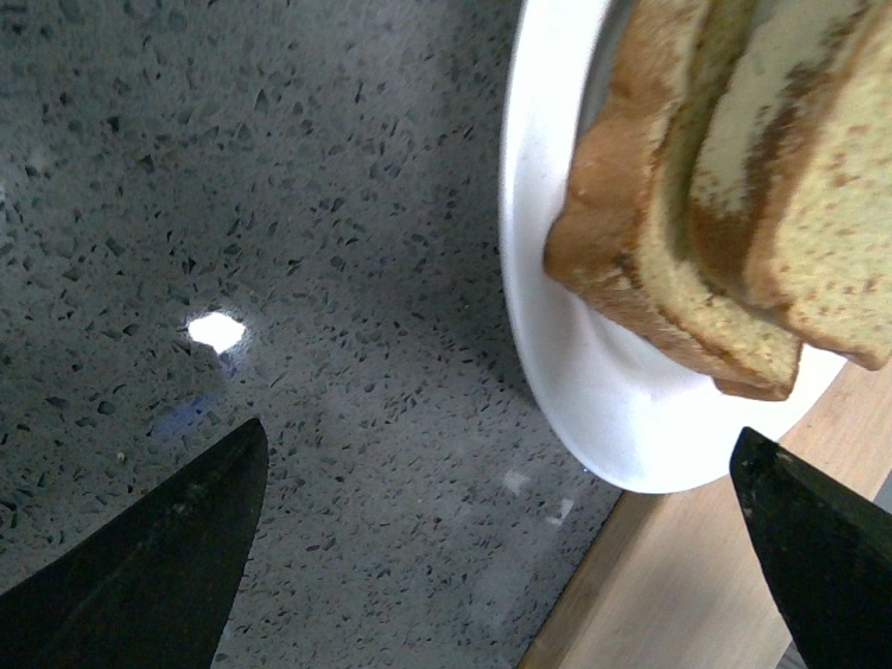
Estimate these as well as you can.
Prompt: Which way should the round white plate at (648,424) slide to reach the farther side edge of the photo, left or right?
Response: left

Prompt: Would a gripper entering from the left border of the photo reach the bamboo cutting board at (666,593) sooner than one entering from the right border?
Response: no

